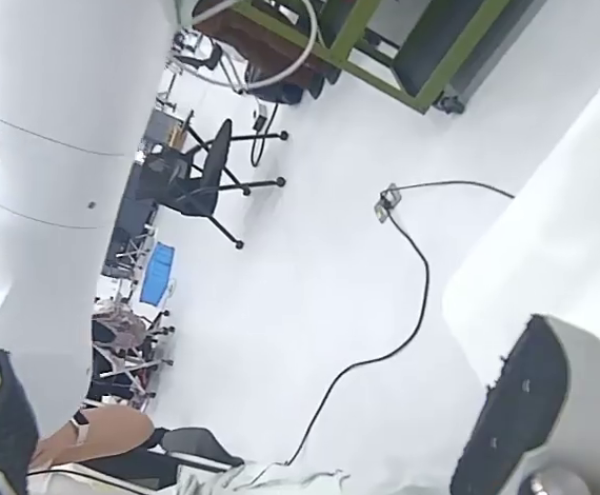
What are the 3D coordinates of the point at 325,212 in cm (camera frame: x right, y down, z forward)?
(9.0, -14.8, 226.6)

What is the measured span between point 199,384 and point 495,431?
2953 mm

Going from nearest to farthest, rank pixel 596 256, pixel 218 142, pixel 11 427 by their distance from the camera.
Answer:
pixel 11 427
pixel 596 256
pixel 218 142

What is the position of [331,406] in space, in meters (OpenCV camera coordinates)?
(0.091, 0.533, 1.650)

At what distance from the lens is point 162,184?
323.8 centimetres

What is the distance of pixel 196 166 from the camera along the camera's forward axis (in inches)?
129.54

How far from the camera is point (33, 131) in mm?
251

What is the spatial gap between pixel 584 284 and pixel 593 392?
30.5 centimetres

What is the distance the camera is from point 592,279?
0.34 m

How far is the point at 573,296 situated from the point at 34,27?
14.02 inches

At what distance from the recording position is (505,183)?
1369 millimetres

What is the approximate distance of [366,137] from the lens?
7.245ft

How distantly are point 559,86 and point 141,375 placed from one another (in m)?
3.33

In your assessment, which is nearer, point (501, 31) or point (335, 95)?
point (501, 31)

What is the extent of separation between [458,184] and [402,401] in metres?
0.66

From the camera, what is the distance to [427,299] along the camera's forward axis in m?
1.46

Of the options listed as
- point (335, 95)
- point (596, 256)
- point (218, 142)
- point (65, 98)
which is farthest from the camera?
point (218, 142)

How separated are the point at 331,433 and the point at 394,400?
310 mm

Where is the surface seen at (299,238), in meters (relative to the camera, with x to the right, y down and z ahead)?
(-0.028, -0.036, 2.413)

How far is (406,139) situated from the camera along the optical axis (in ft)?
6.23

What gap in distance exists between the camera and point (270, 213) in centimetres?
292.0

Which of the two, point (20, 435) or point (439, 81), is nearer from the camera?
point (20, 435)

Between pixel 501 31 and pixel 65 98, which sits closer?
pixel 65 98
